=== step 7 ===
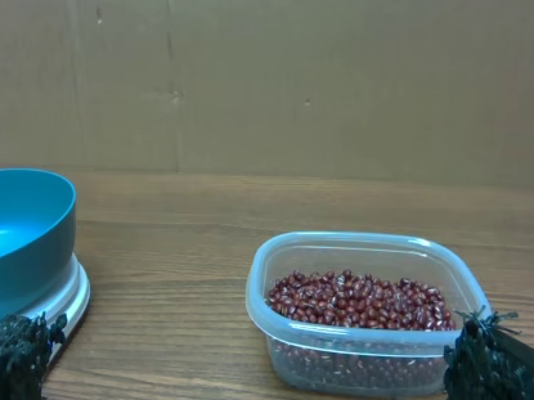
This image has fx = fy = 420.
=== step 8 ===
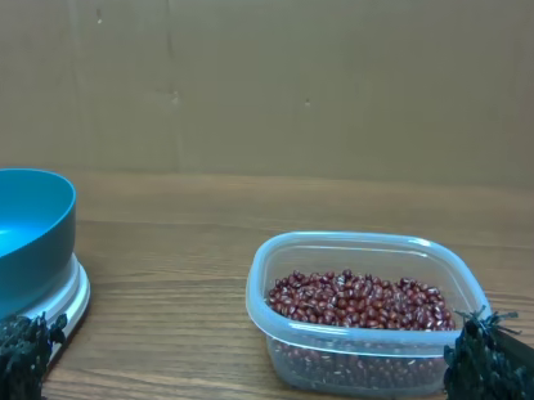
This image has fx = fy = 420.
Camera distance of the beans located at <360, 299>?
0.319 m

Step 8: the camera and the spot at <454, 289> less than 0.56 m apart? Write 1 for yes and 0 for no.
1

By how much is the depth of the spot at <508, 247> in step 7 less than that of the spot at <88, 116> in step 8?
0.148 m

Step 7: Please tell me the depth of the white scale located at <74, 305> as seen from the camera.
0.340 m

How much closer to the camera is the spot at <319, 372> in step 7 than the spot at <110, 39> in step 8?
0.288 m

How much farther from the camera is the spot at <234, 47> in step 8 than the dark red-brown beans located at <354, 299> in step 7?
0.242 m

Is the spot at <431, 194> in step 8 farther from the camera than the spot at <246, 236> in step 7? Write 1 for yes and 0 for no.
1

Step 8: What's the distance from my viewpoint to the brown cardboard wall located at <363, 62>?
0.556 m

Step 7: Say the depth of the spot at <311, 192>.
0.588 m

